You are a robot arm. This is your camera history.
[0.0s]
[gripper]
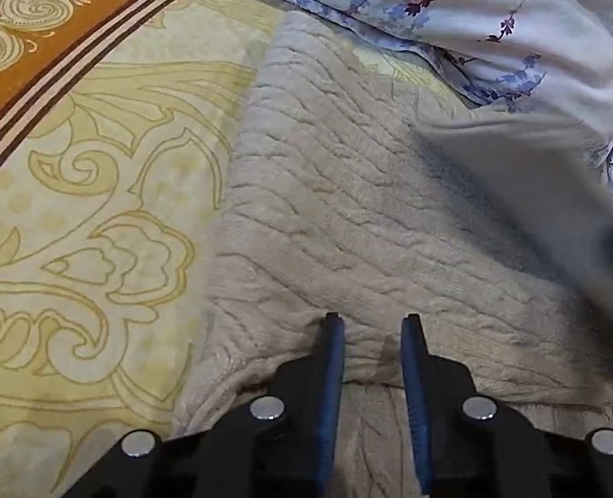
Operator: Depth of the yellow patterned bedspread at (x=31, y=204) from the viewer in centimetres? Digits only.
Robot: 10.7
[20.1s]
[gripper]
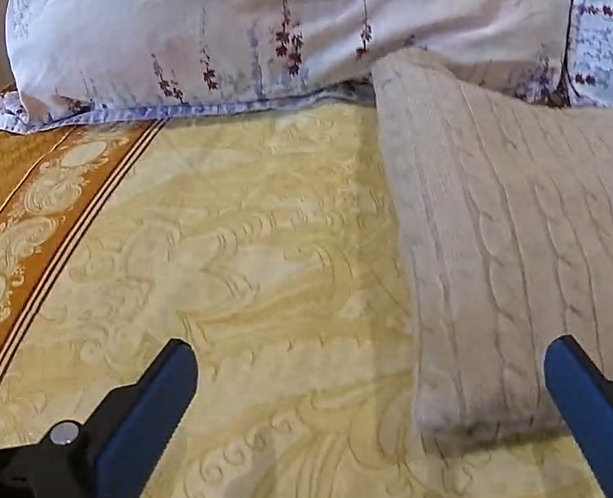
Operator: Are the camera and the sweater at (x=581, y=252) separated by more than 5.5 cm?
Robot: Yes.
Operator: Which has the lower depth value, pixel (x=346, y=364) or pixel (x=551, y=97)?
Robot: pixel (x=346, y=364)
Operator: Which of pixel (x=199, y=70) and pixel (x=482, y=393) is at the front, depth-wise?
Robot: pixel (x=482, y=393)
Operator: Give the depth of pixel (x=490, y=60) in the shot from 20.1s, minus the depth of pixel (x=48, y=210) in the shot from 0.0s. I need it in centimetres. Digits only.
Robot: 15.8
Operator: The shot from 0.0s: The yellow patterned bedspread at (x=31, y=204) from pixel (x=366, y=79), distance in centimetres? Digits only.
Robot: 15.8
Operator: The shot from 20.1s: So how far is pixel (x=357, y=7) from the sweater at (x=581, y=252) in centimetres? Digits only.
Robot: 22.9
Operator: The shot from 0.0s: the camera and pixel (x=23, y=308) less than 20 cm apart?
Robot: Yes.
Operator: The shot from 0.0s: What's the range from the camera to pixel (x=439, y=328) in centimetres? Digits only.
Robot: 14.7
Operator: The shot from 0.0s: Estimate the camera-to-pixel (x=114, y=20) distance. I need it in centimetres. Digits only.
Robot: 15.4
